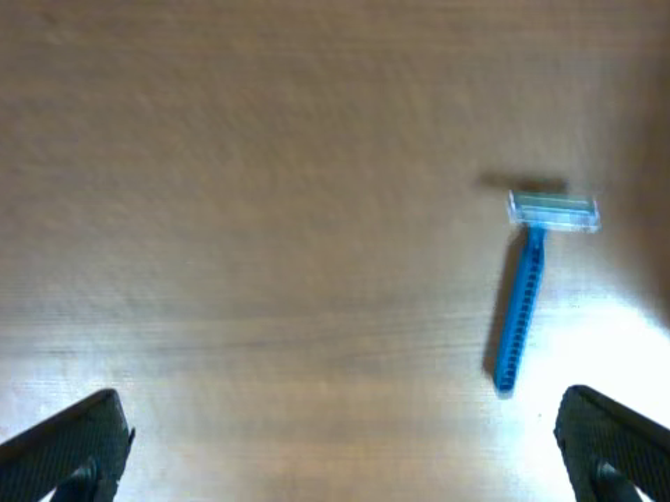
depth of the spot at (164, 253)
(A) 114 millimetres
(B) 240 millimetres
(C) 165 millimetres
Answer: B
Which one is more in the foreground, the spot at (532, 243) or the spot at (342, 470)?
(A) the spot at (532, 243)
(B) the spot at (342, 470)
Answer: A
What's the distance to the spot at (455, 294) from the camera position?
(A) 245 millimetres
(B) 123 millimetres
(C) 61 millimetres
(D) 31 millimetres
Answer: A
